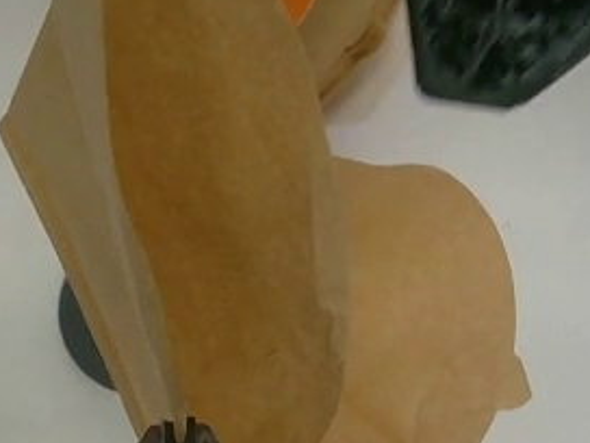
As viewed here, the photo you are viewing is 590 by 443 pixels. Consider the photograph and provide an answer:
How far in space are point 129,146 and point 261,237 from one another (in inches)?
0.95

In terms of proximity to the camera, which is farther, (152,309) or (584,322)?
(584,322)

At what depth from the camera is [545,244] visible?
0.633 meters

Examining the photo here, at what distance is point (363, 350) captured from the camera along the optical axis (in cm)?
30.2

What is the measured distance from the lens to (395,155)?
565 millimetres

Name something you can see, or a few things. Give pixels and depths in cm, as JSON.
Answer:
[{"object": "folded brown coffee filter", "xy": [191, 170], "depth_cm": 12.8}]

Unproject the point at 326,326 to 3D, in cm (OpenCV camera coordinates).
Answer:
(0.5, 1.7, 13.7)

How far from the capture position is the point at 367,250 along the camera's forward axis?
289mm

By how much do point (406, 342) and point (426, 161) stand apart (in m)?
0.294

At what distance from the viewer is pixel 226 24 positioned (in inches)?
4.52

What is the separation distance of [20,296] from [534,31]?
37.7cm

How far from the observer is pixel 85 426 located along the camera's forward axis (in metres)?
0.438

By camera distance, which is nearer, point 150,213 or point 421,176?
point 150,213

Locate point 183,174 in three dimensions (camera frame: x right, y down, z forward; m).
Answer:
(-0.017, -0.007, 0.128)

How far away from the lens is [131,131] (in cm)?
12.5

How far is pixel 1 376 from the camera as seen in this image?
0.417 m

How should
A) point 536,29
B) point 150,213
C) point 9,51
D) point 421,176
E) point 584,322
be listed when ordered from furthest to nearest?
1. point 584,322
2. point 9,51
3. point 421,176
4. point 150,213
5. point 536,29

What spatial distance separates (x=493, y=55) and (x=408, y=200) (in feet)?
0.614
